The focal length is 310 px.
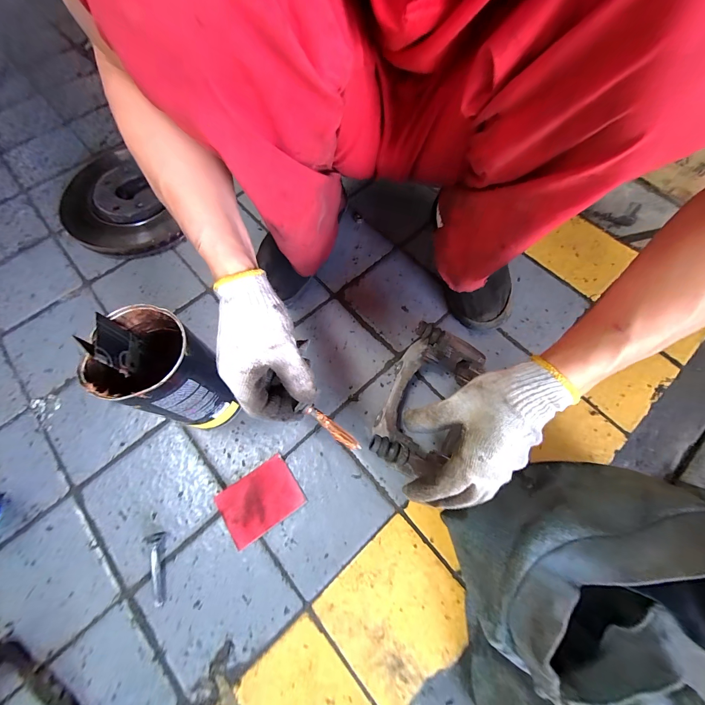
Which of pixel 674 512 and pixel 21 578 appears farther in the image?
pixel 21 578

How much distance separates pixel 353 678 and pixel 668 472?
497 mm

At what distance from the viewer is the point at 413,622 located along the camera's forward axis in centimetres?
36.5

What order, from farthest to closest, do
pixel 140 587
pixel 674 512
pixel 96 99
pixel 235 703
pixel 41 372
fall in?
pixel 96 99
pixel 41 372
pixel 140 587
pixel 235 703
pixel 674 512

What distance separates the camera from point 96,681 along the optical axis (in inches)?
13.67

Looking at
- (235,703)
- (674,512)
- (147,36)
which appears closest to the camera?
(147,36)

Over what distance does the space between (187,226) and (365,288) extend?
11.67 inches

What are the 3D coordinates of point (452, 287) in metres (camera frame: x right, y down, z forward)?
(0.148, -0.096, 0.462)

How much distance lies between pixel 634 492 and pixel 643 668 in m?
0.146

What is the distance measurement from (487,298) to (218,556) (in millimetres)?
511

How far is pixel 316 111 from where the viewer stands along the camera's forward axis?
9.57 inches

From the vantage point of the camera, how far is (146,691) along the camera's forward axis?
1.128 ft

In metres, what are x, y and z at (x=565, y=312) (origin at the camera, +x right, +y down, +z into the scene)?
(0.354, -0.067, 0.519)

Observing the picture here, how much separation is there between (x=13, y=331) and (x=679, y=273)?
34.06 inches

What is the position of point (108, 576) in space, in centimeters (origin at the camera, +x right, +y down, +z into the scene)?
(-30.0, 27.5, 38.5)

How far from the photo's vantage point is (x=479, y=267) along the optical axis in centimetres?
38.4

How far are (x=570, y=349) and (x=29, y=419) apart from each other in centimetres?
70.6

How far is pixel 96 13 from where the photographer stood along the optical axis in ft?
0.539

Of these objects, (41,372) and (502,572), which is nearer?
(502,572)

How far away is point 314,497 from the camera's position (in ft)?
1.361

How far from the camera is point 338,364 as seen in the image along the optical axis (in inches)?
19.20

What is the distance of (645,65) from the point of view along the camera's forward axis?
0.150 metres

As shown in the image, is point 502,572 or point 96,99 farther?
point 96,99
